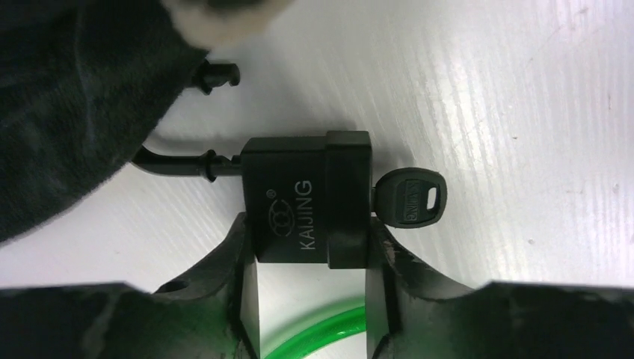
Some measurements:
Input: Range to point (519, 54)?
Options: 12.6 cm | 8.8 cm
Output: 12.6 cm
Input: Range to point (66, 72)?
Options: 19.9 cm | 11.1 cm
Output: 11.1 cm
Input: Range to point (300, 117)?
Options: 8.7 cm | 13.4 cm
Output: 13.4 cm
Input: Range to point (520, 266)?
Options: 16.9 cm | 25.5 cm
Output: 16.9 cm
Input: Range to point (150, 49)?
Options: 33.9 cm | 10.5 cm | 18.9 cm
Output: 10.5 cm
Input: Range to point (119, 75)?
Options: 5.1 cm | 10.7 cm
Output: 10.7 cm
